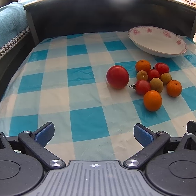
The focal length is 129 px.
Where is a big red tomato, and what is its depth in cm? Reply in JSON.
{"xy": [117, 79], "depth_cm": 22.5}
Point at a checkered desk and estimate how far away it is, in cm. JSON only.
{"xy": [64, 88], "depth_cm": 25.0}
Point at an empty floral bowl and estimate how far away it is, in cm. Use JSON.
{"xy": [157, 41], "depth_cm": 35.1}
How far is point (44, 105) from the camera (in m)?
0.222
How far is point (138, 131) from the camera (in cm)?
11.8
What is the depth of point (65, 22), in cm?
37.5
